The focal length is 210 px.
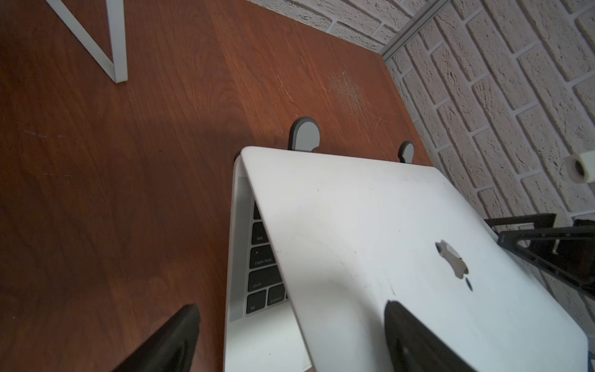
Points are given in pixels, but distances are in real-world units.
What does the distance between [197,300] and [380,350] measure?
17.6 cm

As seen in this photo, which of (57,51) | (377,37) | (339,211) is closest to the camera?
(339,211)

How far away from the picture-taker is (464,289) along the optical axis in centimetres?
15.4

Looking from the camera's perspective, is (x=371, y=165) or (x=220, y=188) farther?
(x=220, y=188)

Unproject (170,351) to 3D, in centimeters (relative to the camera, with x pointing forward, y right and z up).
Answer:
(7.0, -4.1, -5.0)

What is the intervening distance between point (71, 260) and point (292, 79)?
1.247ft

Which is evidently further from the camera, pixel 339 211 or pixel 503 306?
pixel 503 306

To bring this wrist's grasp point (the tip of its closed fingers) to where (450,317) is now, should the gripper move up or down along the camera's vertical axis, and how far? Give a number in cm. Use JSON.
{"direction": "down", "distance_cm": 2.1}

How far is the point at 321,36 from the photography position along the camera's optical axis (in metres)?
0.511

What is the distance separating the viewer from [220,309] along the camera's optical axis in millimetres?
210

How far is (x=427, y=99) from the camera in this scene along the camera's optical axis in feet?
2.171

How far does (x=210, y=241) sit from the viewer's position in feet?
0.739

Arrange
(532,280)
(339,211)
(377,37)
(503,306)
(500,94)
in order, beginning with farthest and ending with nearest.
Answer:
(377,37)
(500,94)
(532,280)
(503,306)
(339,211)

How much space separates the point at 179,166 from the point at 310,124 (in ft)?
0.514

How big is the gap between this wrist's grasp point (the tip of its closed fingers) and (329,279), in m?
0.021

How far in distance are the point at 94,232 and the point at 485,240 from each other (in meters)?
0.389

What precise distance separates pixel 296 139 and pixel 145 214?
0.529 ft

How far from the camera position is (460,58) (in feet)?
1.917

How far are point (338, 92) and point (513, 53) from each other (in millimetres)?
455

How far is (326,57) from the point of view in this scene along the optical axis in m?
0.491

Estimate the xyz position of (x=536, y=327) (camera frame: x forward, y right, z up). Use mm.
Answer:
(178, 209, -108)

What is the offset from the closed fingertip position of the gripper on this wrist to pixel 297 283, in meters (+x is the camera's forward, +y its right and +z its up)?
(-0.007, 0.002, 0.014)

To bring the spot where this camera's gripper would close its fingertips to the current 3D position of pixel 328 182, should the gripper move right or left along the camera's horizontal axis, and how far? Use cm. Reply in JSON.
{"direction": "right", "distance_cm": 2.5}

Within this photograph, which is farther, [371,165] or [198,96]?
[198,96]

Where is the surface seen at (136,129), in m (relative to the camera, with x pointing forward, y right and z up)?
(0.222, -0.167, 0.062)

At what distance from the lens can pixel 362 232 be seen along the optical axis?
0.436 ft

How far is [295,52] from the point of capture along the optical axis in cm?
42.6
